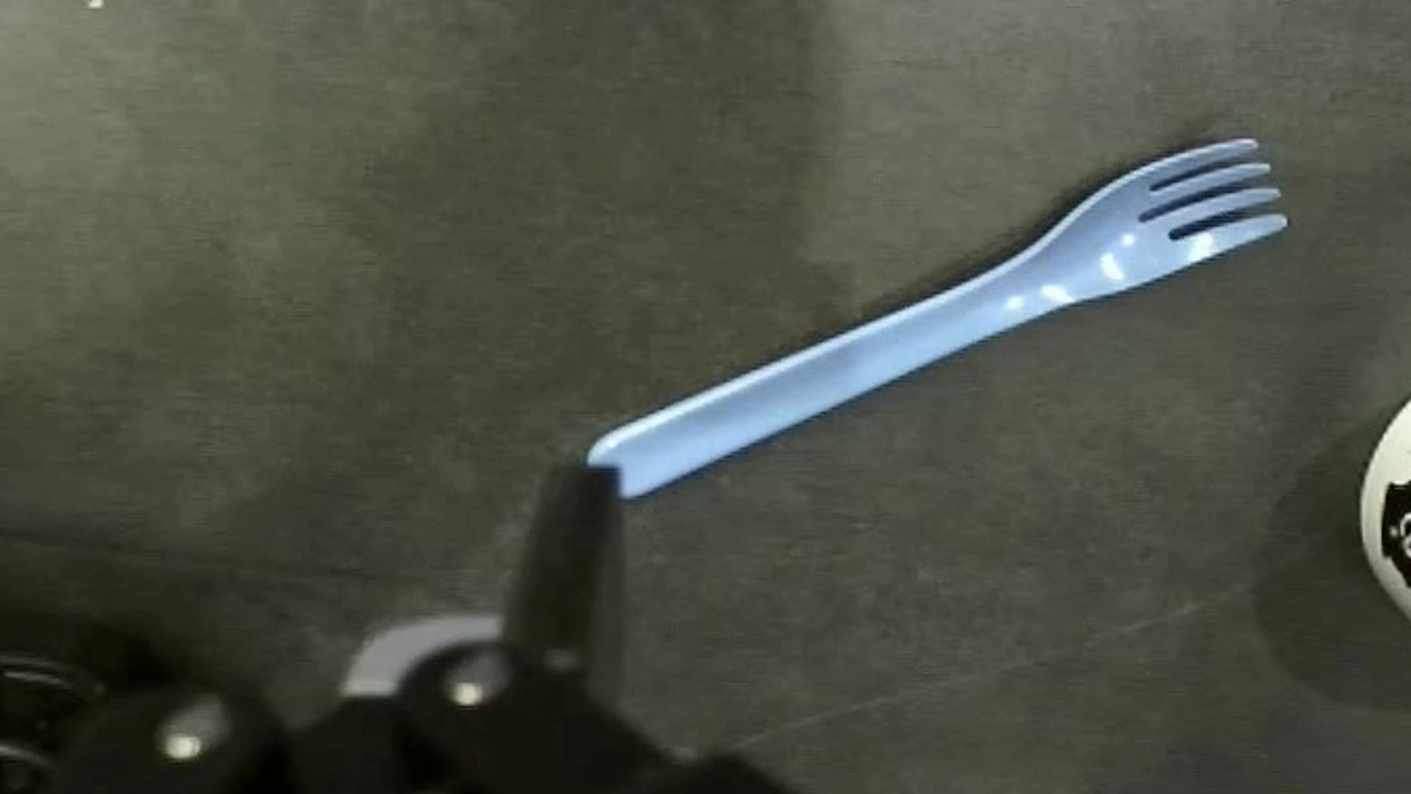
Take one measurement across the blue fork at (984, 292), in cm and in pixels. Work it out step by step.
Real span ≈ 17.6 cm
Endpoints: (588, 456), (1267, 175)
Span in the image = √((1267 - 588)² + (456 - 175)²) = 735 px
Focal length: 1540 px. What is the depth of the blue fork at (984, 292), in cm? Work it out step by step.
Distance = focal length × real span / span in the image = 1540 × 17.6 / 735 = 36.9 cm
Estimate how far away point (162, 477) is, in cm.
37.6
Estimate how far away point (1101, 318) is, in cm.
37.5
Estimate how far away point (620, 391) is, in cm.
37.5
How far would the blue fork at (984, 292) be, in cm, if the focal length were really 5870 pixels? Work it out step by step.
Distance = focal length × real span / span in the image = 5870 × 17.6 / 735 = 140.6 cm
